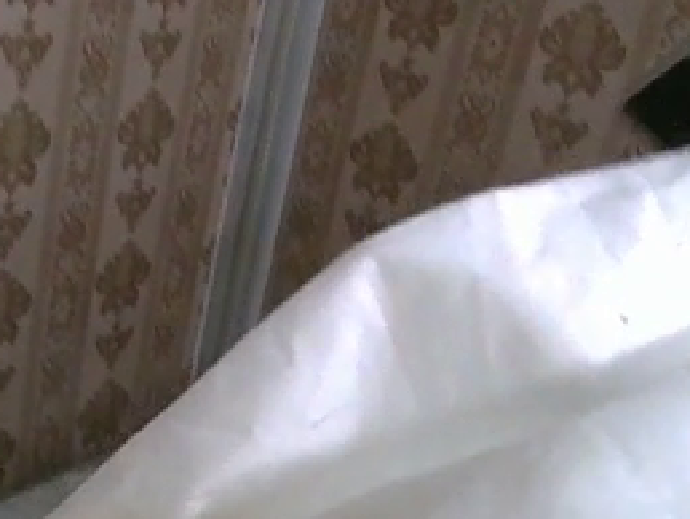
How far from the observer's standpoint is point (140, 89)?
837mm

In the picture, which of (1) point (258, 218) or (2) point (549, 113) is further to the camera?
(1) point (258, 218)

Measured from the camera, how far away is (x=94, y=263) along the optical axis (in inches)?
34.07

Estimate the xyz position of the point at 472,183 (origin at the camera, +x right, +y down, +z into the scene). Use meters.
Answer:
(0.103, -0.063, 0.895)

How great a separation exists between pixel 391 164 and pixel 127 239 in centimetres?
24.1

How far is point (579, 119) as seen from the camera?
83.9 cm

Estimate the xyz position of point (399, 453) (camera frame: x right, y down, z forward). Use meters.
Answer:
(0.005, 0.017, 0.091)

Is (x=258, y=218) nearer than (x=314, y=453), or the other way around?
(x=314, y=453)

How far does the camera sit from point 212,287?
1.023 m

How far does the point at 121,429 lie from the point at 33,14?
0.432 meters

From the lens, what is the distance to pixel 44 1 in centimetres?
71.8

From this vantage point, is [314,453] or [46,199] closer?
[314,453]

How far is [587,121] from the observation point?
0.837 m

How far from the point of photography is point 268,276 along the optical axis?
1025 mm

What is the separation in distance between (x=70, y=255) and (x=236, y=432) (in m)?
0.778

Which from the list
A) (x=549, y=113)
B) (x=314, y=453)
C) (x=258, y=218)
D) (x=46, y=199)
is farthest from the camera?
(x=258, y=218)

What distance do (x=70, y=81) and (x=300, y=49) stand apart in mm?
247

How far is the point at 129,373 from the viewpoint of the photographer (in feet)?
3.170

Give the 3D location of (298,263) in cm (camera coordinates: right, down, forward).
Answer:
(-4.7, 0.4, 100.6)

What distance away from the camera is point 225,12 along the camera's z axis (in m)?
0.892

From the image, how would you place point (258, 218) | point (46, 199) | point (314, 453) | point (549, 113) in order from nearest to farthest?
point (314, 453)
point (46, 199)
point (549, 113)
point (258, 218)

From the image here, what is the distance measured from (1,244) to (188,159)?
21.2 centimetres
